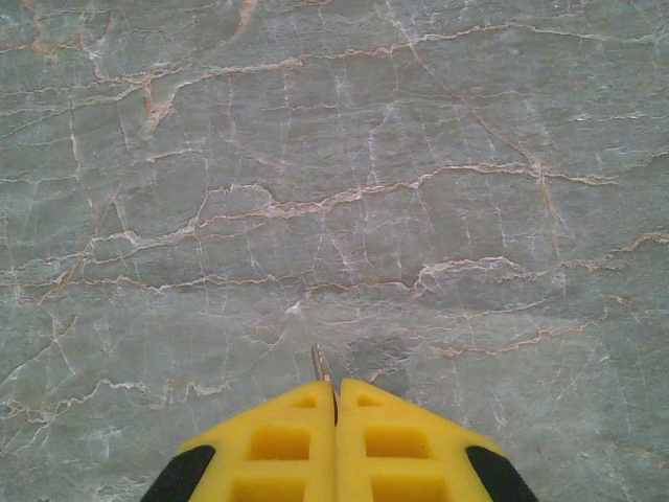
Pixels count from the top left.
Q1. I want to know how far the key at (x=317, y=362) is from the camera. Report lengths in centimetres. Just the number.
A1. 14.9

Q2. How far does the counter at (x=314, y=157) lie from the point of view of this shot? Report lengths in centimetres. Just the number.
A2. 17.2

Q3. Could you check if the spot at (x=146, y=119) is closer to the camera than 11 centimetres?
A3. nope

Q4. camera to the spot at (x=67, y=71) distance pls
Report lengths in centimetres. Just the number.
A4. 19.3

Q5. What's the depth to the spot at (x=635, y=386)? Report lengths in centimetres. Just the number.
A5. 14.1

